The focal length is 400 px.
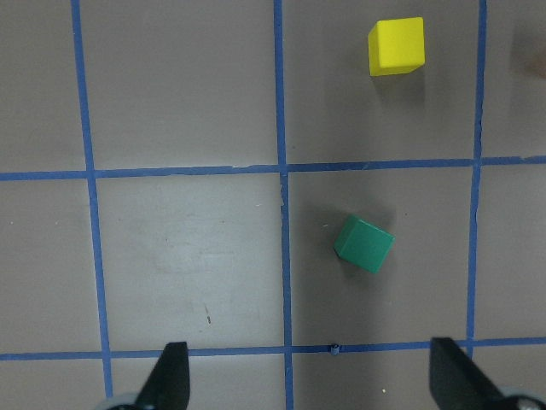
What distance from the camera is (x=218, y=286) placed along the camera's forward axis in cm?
51.0

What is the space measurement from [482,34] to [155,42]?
15.36 inches

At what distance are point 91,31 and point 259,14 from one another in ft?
0.657

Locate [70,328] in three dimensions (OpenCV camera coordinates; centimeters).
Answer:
(-26.8, 15.9, 51.6)

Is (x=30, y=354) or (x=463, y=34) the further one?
(x=30, y=354)

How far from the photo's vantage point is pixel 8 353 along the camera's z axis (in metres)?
0.520

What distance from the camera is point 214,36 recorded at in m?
0.470

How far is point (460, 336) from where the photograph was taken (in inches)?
20.49

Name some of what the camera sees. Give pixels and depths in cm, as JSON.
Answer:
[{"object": "yellow cube", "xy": [396, 45], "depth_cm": 42.6}, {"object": "green cube", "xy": [363, 244], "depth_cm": 45.2}]

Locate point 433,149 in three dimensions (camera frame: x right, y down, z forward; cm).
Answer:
(19.6, -7.0, 48.9)

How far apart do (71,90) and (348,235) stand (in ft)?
1.224

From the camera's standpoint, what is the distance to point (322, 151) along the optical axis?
19.22 inches

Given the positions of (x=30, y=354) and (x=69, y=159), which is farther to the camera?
(x=30, y=354)

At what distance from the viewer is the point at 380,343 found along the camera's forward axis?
0.521 m

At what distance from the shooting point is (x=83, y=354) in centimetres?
52.1

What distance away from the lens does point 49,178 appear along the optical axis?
49.1cm

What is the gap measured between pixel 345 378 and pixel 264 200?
0.262 m
